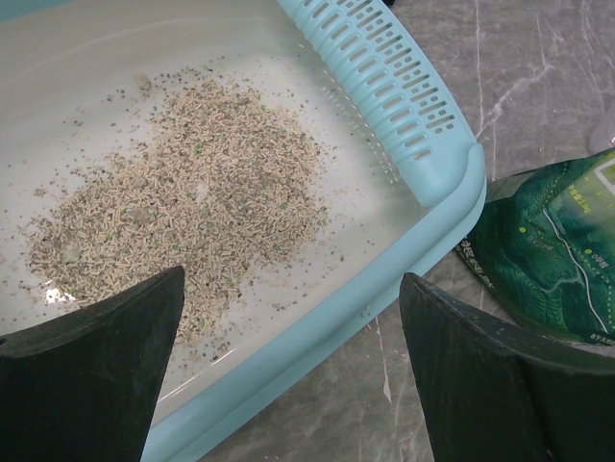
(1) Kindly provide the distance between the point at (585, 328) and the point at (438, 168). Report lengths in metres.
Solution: 0.195
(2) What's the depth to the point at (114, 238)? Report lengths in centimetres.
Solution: 32.1
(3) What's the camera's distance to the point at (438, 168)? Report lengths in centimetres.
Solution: 31.5
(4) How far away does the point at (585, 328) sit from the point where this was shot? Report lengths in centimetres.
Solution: 32.9
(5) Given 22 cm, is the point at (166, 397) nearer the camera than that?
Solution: No.
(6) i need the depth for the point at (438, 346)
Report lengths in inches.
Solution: 4.1
